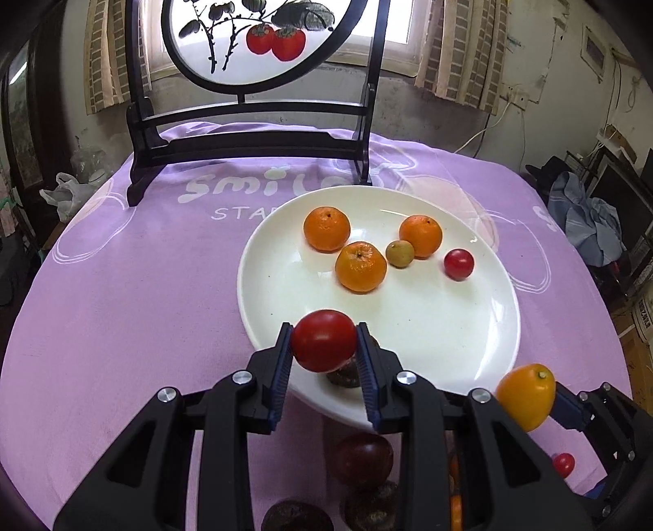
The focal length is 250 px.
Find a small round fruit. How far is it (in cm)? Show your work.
Position in the image: (400, 253)
Edges: (399, 240), (399, 268)
Span in pixels = 268 - 240 = 28 px
Actual span ~ 2.7 cm
Depth = focal length * actual span / span in pixels = 250 * 2.7 / 28 = 24.1 cm
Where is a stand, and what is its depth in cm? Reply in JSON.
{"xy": [249, 135], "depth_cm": 31.2}
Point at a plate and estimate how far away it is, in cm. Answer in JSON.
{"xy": [482, 351], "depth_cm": 17.9}
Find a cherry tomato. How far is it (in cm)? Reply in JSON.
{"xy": [458, 264], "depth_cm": 22.1}
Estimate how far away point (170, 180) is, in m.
0.327
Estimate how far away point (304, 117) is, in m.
0.837
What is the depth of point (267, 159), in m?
0.361
